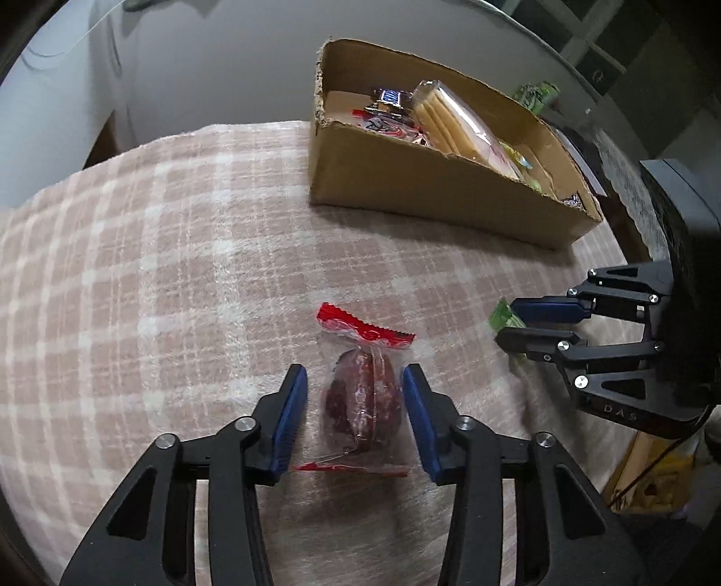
the pink plaid cloth seen at 180,271 depth - 0.129 m.
sensor-to-point 258,482 distance - 0.063 m.
the green packet seen at 505,316 distance from viewpoint - 0.162 m.
camera distance the long open cardboard box seen at 433,194 minus the dark red snack seen at 363,397 - 0.048 m.
point 406,321 z-depth - 0.153 m.
viewer distance to point 314,331 - 0.138 m.
